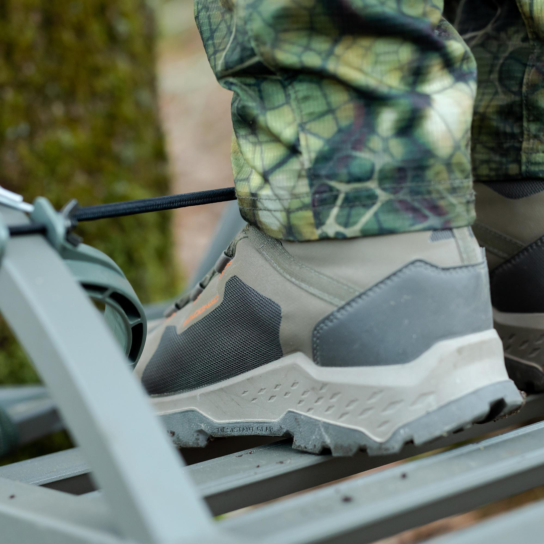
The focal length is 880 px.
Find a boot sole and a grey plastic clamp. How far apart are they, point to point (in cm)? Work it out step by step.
Boot sole: at (351, 400), depth ≈ 51.5 cm
Grey plastic clamp: at (96, 278), depth ≈ 48.9 cm
Offset in the image plane ≈ 16.1 cm
Depth offset = 51.5 − 48.9 = 2.6 cm
Total distance = √(offset in the image plane² + depth offset²) = √(16.1² + 2.6²) = 16.3 cm
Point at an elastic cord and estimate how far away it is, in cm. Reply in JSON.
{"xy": [155, 203], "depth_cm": 55.5}
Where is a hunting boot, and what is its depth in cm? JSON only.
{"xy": [334, 342], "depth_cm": 52.0}
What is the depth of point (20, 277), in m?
0.445
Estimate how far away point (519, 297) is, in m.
0.653
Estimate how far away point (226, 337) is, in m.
0.591
